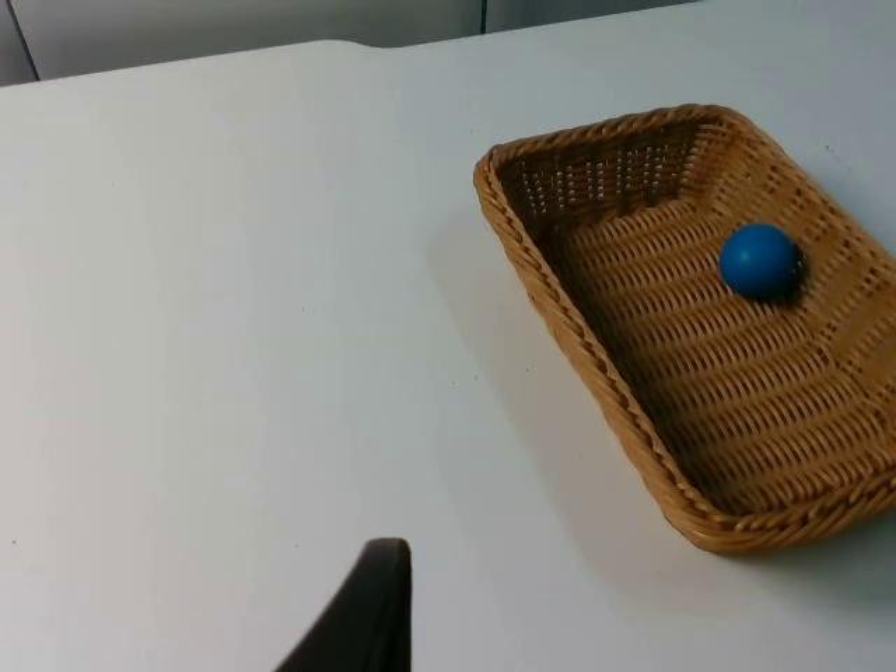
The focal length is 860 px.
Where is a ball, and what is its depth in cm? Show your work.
Location: (760, 259)
Opposite edges: (718, 263), (802, 263)
Size in pixels = 802 - 718 = 84 px
Actual size: about 4.9 cm
Distance = focal length * actual size / size in pixels = 860 * 4.9 / 84 = 50.2 cm
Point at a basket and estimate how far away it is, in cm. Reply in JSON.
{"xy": [588, 349], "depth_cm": 43.4}
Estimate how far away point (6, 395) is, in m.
0.48
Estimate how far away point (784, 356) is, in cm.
50.0
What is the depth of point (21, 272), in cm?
54.7
